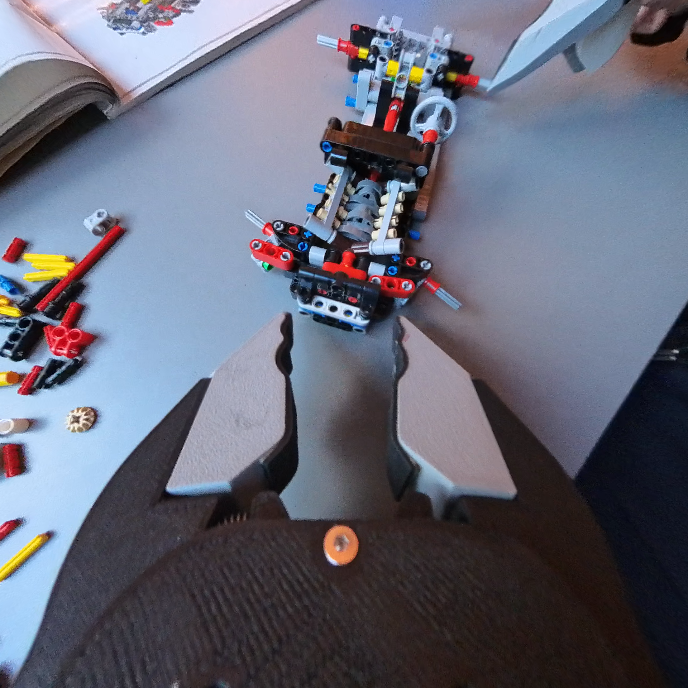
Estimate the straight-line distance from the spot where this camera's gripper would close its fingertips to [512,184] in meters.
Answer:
0.160

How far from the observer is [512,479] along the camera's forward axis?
0.210ft

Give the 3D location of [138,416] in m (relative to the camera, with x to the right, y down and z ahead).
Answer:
(-0.106, 0.037, 0.149)

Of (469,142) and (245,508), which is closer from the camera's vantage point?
(245,508)

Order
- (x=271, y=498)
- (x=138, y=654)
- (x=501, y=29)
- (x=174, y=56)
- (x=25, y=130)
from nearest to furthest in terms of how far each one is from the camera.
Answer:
(x=138, y=654)
(x=271, y=498)
(x=25, y=130)
(x=174, y=56)
(x=501, y=29)

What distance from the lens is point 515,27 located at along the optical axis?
0.246m

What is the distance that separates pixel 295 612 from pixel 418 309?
0.153 metres

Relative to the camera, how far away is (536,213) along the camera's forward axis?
7.69 inches

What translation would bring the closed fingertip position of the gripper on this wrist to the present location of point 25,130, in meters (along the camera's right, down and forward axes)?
(-0.193, -0.114, 0.023)

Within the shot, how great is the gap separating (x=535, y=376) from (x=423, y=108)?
6.66 inches

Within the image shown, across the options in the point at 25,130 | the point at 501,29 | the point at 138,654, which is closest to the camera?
the point at 138,654

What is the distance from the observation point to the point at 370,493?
0.144 m

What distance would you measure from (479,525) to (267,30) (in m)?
0.350

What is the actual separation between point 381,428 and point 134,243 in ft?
0.604

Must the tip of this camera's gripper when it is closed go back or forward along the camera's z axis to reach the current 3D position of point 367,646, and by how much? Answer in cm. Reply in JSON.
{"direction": "back", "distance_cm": 11.3}

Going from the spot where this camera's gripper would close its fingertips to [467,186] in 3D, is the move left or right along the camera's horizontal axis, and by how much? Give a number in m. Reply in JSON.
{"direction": "right", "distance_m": 0.086}

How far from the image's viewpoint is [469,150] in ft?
0.682

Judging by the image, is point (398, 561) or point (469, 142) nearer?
point (398, 561)

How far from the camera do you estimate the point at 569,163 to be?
0.208m

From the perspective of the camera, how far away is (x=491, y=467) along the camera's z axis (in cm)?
6.7

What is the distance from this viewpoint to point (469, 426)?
77 millimetres

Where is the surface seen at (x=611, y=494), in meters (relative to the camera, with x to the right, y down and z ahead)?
(0.136, 0.077, 0.147)

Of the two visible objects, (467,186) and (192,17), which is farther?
(192,17)

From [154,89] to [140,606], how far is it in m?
0.295

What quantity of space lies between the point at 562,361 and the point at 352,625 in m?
0.180

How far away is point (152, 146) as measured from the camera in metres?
0.197

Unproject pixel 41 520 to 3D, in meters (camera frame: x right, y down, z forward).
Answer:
(-0.141, 0.082, 0.134)
